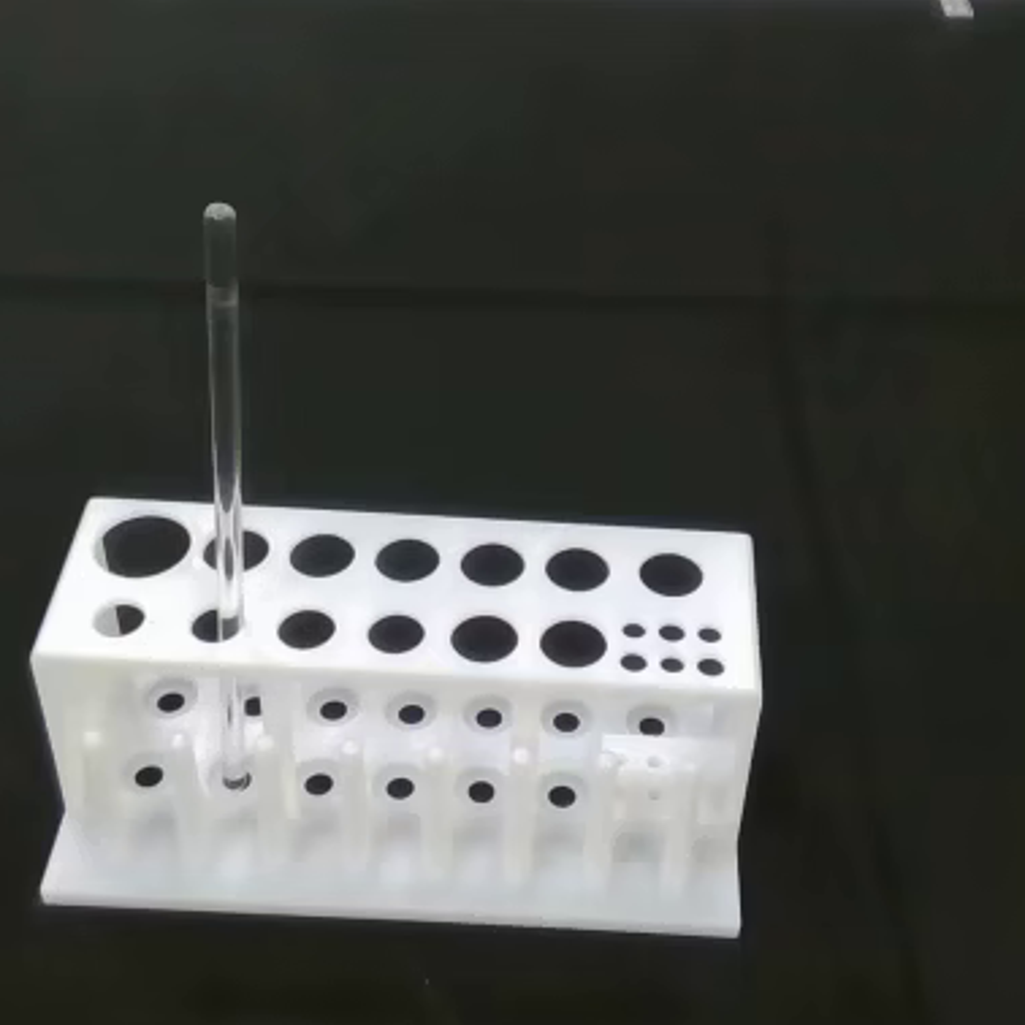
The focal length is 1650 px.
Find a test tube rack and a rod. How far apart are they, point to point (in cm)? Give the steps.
Test tube rack: pixel (503, 711), depth ≈ 54.4 cm
Rod: pixel (218, 220), depth ≈ 43.0 cm
Gap across the image ≈ 16.5 cm
Depth gap = 54.4 - 43.0 = 11.4 cm
Total distance = sqrt(gap across the image^2 + depth gap^2) = sqrt(16.5^2 + 11.4^2) = 20.1 cm
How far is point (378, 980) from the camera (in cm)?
53.2
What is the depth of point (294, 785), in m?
0.552
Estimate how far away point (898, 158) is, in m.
0.914
